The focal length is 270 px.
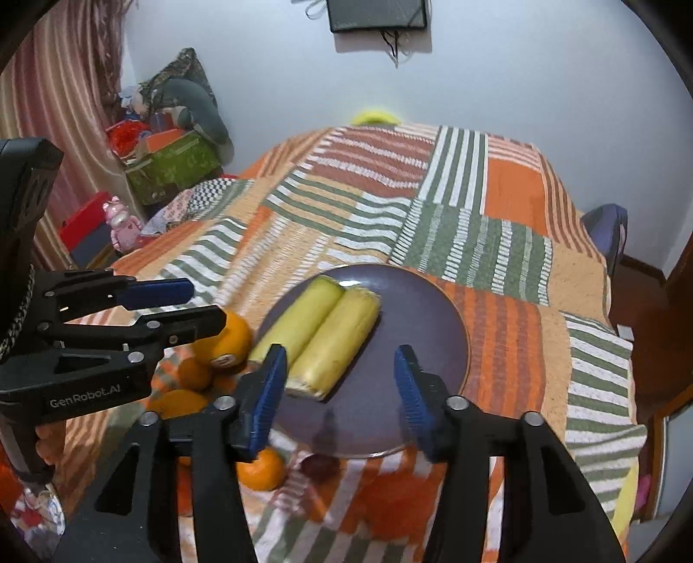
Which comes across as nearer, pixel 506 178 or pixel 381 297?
pixel 381 297

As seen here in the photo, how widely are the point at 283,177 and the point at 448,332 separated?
1.070ft

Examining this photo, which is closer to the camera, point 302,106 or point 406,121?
point 406,121

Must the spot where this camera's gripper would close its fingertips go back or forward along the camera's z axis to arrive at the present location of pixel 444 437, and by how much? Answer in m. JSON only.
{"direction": "back", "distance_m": 0.065}

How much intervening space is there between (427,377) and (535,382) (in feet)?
0.555

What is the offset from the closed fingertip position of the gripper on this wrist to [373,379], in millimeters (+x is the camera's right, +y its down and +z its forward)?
(27, 39, 80)

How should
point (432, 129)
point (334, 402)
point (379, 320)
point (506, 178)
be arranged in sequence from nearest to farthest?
1. point (334, 402)
2. point (379, 320)
3. point (506, 178)
4. point (432, 129)

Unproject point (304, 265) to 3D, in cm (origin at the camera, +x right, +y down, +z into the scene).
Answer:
(-4.1, -2.6, 32.1)

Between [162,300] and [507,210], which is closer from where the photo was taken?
[162,300]

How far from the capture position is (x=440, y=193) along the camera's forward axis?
1.225 ft

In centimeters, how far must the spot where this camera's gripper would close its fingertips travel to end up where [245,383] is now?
5.5

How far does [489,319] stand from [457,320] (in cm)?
4.7

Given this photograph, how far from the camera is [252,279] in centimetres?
30.5

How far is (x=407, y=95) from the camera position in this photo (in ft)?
2.999

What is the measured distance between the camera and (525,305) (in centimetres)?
24.3

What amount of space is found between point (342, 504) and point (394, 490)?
0.124 ft

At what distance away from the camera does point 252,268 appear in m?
0.309

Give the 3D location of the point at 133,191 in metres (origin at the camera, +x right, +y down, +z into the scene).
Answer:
(-1.250, -0.586, 1.202)

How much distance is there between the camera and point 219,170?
1.496 m

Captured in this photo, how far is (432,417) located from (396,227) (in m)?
0.295

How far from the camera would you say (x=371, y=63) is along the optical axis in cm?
84.2

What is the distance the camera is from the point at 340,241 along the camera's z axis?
0.342 m

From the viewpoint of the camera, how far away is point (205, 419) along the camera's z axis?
2.51 inches

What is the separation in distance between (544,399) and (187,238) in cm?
50.8

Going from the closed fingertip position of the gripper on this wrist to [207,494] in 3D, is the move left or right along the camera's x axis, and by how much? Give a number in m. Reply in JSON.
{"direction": "left", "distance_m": 0.030}

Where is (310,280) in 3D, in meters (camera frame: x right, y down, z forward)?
(-0.030, -0.007, 0.286)

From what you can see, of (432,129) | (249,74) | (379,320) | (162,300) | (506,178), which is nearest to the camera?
(162,300)
